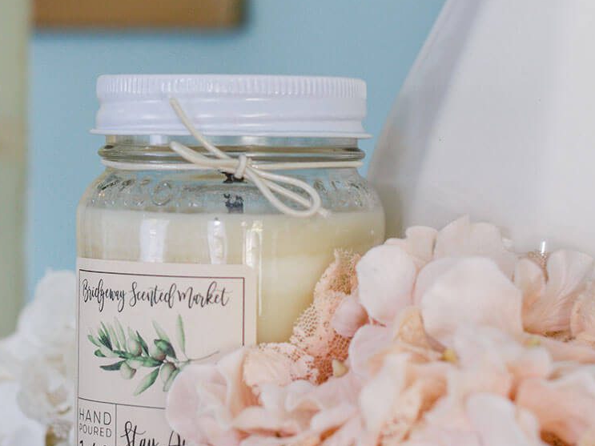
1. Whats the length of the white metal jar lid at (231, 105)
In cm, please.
It's 7.3 centimeters long.
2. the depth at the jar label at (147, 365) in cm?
I'd estimate 61.0 centimeters.
